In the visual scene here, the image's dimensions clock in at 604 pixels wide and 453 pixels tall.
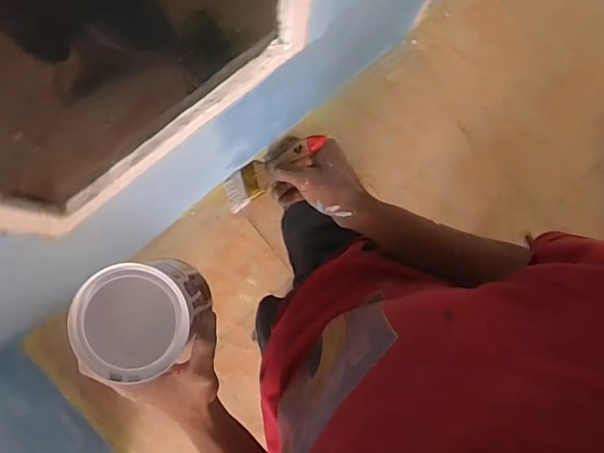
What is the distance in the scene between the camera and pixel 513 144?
1599 millimetres

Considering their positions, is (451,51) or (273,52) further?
(451,51)

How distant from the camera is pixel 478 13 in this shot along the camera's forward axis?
160.0 centimetres

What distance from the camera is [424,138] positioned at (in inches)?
63.68

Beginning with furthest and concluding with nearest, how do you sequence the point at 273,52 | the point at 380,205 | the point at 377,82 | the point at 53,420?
the point at 377,82, the point at 53,420, the point at 273,52, the point at 380,205

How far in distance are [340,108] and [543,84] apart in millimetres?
722

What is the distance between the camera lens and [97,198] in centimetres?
95.8

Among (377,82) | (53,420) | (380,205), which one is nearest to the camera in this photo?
(380,205)

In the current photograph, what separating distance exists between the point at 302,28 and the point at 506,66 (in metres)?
0.996

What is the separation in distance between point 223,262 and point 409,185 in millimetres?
702

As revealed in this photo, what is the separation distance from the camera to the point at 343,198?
1.745 feet

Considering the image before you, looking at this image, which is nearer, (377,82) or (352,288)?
(352,288)

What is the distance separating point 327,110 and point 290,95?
0.213m

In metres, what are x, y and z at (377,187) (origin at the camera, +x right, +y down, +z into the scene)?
(0.267, -0.137, 1.654)

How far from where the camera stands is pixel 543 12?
1.614 metres

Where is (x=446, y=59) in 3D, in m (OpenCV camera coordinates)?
(0.495, -0.573, 1.599)

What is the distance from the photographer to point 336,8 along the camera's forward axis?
106.7cm

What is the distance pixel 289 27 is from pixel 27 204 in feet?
1.917

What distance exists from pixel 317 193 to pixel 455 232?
0.158 meters

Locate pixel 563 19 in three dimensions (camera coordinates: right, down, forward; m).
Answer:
(0.917, -0.723, 1.631)

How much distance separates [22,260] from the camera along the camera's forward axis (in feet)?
3.436

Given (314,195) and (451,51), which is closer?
(314,195)

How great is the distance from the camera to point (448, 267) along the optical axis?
50.2 cm
